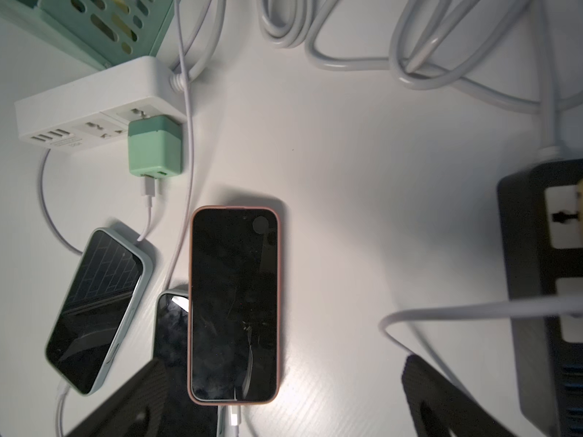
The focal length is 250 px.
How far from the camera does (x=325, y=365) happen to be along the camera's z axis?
0.635 feet

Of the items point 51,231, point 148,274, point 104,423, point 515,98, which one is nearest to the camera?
point 104,423

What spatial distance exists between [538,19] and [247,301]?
283 millimetres

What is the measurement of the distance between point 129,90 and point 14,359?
0.32m

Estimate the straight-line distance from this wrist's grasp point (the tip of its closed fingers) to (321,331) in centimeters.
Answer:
11.1

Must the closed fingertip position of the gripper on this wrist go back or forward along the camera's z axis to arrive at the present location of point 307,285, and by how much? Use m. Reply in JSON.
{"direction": "forward", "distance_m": 0.108}

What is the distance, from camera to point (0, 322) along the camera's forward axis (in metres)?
0.26

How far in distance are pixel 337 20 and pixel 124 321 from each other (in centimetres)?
31.8

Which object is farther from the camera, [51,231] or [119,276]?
[51,231]

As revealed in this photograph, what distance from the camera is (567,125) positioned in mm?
179

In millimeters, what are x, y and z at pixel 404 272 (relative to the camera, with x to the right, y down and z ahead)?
(84, 39, 190)

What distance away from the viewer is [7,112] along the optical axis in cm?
28.9

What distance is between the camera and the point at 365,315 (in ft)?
0.63

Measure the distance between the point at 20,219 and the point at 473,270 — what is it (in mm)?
459

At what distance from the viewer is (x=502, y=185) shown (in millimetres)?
179

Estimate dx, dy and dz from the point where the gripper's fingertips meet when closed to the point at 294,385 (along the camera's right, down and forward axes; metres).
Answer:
(0.008, 0.073, 0.103)

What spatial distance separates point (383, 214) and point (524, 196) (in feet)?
0.27

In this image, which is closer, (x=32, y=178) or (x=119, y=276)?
(x=119, y=276)

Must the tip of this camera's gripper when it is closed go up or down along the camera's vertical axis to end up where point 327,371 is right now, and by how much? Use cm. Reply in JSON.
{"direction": "down", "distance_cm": 6.0}

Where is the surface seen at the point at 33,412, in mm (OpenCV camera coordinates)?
(-284, 199, 246)

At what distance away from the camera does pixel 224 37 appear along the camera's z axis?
0.767ft

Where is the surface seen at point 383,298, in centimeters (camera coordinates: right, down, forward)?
(7.0, 5.8, 19.1)

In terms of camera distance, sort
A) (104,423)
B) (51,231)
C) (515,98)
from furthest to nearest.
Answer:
(51,231) > (515,98) > (104,423)

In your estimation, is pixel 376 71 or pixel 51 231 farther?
pixel 51 231

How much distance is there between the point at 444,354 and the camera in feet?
0.59

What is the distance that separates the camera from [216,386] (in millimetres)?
186

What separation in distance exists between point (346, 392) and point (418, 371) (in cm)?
12.9
